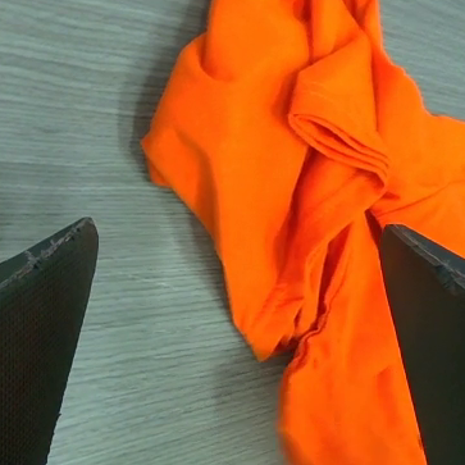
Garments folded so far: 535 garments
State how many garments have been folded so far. 535 garments
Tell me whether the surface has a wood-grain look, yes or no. Yes, the surface has a wood-grain look.
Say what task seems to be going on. The gripper seems to be handling a piece of fabric, perhaps to fold or straighten it.
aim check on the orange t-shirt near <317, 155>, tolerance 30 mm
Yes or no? no
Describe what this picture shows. A crumpled bright orange cloth lies on a grey wood-grain surface, with two dark gripper fingers at the left and right edges.
